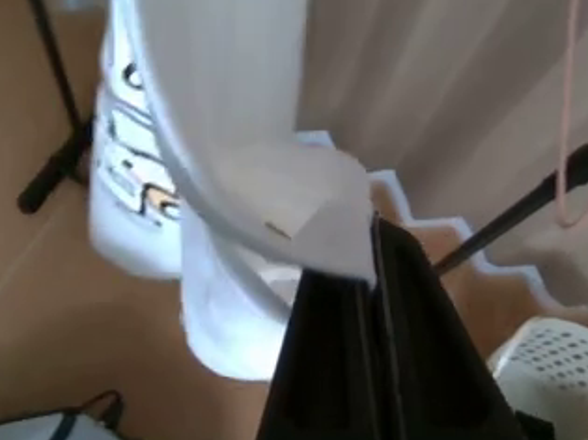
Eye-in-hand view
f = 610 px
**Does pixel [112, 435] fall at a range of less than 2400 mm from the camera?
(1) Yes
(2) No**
1

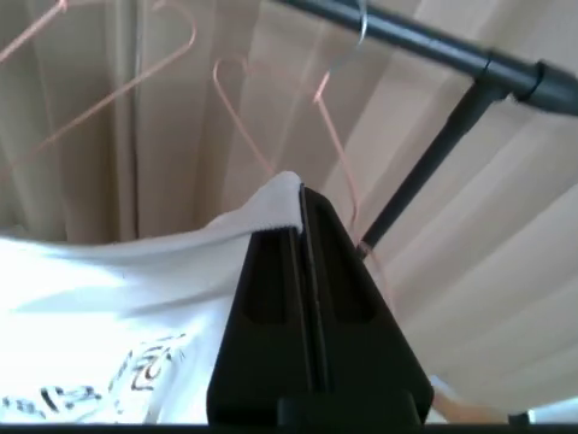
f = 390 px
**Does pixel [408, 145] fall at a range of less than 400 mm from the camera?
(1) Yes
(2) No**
2

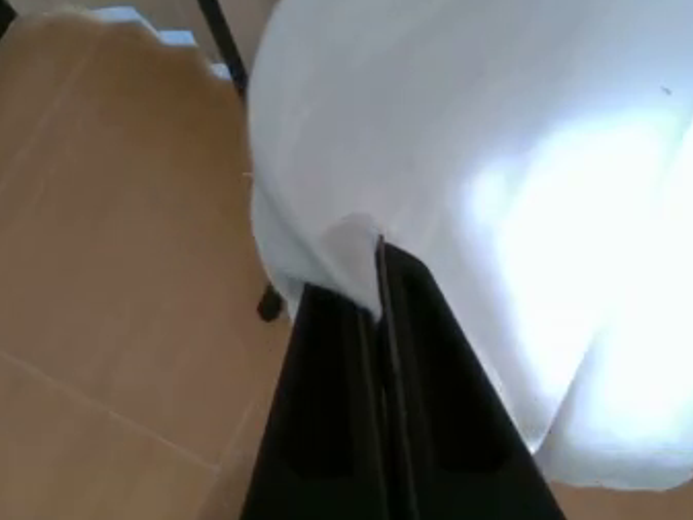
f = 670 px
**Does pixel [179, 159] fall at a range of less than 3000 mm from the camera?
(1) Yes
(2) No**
1

